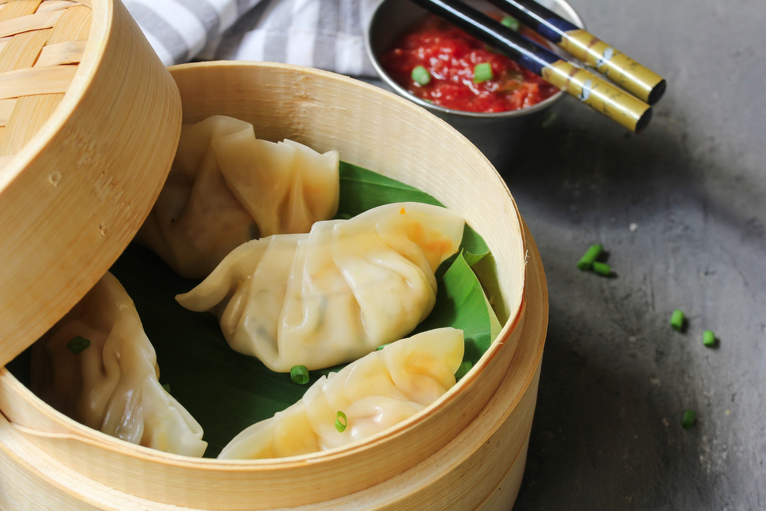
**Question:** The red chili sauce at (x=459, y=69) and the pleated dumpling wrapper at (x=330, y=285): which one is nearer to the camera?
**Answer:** The pleated dumpling wrapper.

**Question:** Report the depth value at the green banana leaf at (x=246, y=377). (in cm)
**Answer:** 26 cm.

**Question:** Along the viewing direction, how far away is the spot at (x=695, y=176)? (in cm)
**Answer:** 39 cm.

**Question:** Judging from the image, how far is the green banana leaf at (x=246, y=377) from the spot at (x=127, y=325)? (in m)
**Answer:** 0.04 m.

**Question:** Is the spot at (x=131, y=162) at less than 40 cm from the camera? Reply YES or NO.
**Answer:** YES.

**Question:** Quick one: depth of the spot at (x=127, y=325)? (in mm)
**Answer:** 245 mm.

